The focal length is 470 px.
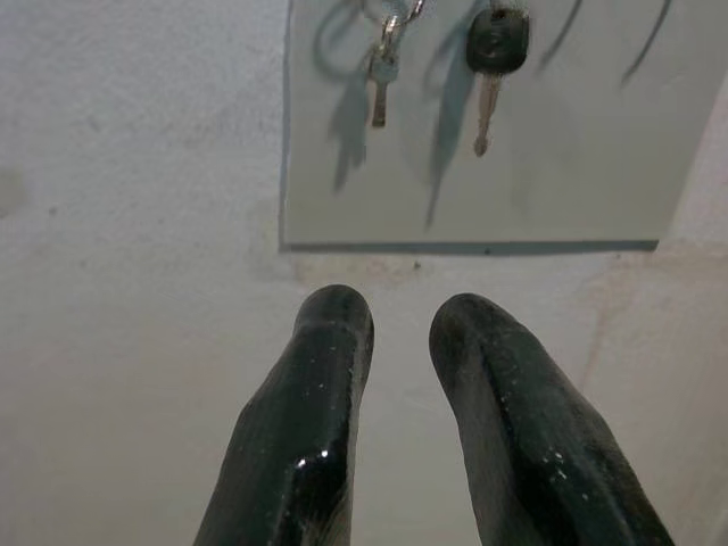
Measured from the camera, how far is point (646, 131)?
0.31m

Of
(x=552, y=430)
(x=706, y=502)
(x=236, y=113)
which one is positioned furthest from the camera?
(x=706, y=502)

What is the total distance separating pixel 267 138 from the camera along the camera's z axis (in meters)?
0.26

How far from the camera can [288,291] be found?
0.989 feet

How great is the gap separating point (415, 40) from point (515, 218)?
133 millimetres

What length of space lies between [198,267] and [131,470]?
171 millimetres

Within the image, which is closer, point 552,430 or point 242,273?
point 552,430

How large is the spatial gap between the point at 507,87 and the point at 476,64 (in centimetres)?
3.4

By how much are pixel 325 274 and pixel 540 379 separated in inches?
9.43

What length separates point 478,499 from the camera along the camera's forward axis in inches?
3.06

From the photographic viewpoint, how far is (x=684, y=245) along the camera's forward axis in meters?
0.36

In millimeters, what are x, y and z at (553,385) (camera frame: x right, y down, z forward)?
(28, 17, 68)

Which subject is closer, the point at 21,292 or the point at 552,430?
the point at 552,430

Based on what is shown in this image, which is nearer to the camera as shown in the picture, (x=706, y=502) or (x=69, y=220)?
(x=69, y=220)

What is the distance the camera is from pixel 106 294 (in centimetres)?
27.6

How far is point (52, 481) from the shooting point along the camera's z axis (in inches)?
12.75

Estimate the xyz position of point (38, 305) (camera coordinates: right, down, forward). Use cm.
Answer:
(-19.3, 1.9, 27.0)

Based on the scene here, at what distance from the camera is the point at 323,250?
0.961ft

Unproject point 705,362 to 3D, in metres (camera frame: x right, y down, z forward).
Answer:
(0.324, 0.085, 0.433)

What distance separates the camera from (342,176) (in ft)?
0.90

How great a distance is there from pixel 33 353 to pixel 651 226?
43.3cm

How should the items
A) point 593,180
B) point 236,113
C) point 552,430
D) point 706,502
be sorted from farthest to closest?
point 706,502, point 593,180, point 236,113, point 552,430

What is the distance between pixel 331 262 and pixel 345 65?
0.12 m
